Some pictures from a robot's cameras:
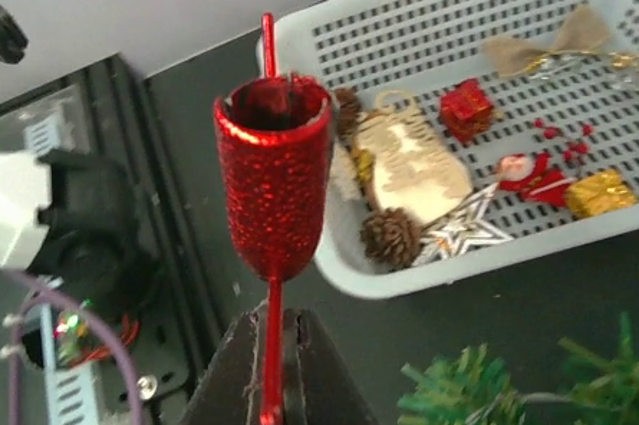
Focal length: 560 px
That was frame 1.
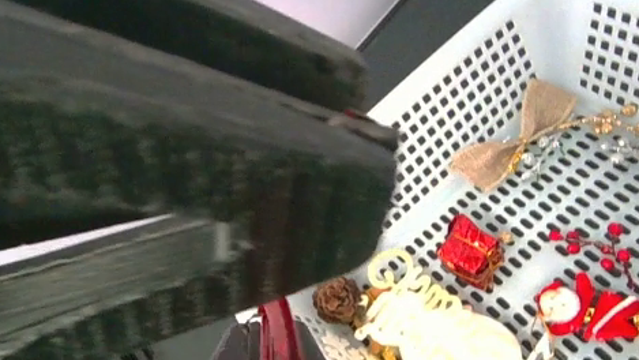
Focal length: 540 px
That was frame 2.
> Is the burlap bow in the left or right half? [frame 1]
right
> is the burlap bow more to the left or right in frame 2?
right
